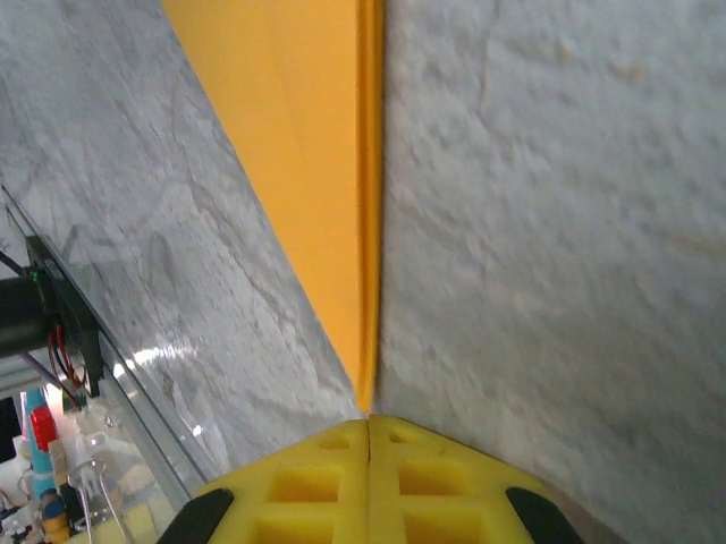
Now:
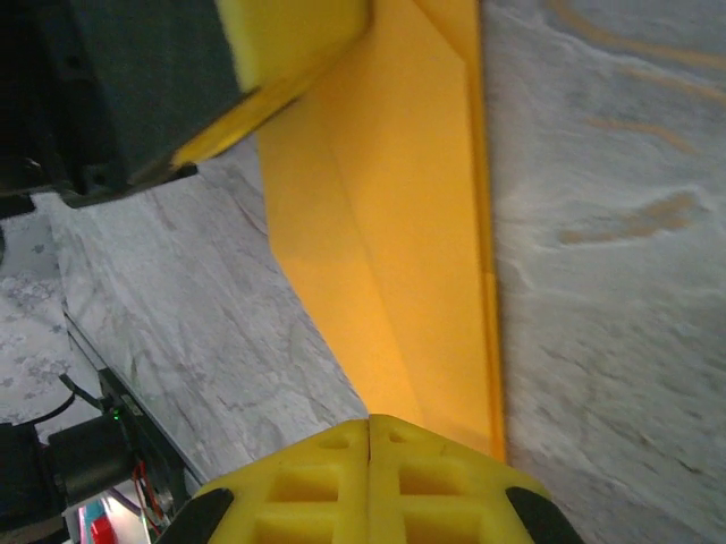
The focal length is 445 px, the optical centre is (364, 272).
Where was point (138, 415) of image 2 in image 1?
[59, 278]
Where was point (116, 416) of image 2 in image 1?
[34, 277]
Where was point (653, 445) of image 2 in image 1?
[576, 56]
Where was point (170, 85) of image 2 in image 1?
out of view
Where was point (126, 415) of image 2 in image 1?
[45, 277]
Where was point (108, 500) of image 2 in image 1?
[46, 387]
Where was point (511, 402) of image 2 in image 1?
[394, 77]
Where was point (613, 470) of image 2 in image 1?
[514, 129]
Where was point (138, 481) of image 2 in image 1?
[57, 349]
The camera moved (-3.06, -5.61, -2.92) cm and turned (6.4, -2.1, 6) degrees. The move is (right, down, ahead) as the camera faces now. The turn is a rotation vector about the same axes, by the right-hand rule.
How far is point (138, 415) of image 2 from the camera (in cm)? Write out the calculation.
Match in image 1: (59, 278)
Lens distortion: small
With the camera's turn undone = (59, 278) rotated by (-6.4, 2.1, -6) degrees = (84, 358)
Parallax in y = 358 - 415 = -57 px
Pixels from centre = 358 - 272 = 86 px
Depth = (focal length * move down - pixels from centre * move ahead) / parallax = (445 * (-5.61) - 86 * (-2.92)) / (-57) = (-2496.45 - (-251.12)) / (-57) = -2245.33 / (-57) = 39.4 cm
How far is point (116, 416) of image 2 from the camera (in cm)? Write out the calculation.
Match in image 1: (34, 277)
Lens distortion: small
With the camera's turn undone = (34, 277) rotated by (-6.4, 2.1, -6) degrees = (60, 359)
Parallax in y = 359 - 416 = -57 px
Pixels from centre = 359 - 272 = 87 px
Depth = (focal length * move down - pixels from centre * move ahead) / parallax = (445 * (-5.61) - 87 * (-2.92)) / (-57) = (-2496.45 - (-254.04)) / (-57) = -2242.41 / (-57) = 39.3 cm
